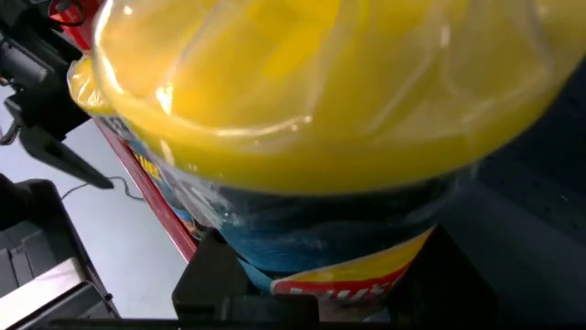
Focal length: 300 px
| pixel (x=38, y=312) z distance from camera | 41.9 cm. |
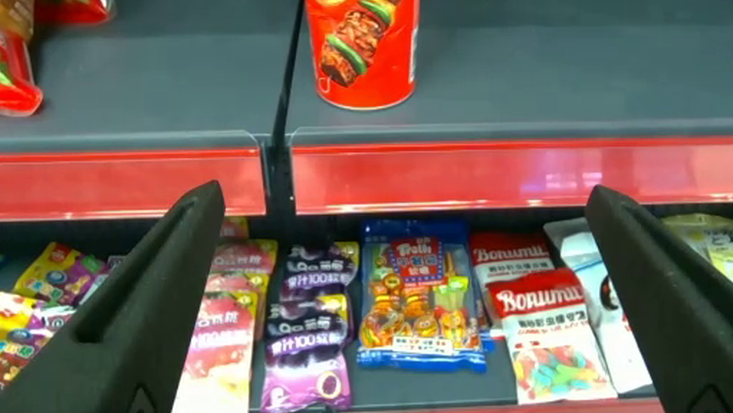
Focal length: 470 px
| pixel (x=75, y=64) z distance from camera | 35.0 cm. |
